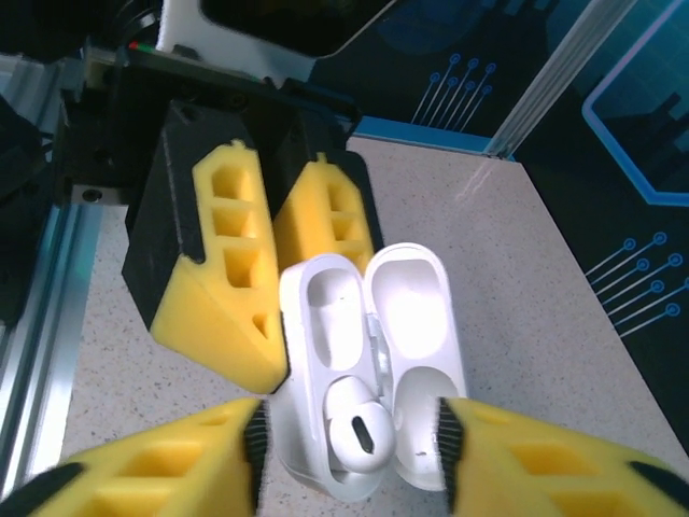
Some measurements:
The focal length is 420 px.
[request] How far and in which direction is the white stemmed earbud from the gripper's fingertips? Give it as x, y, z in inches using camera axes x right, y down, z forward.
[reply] (0.1, 0.1, 0.1)
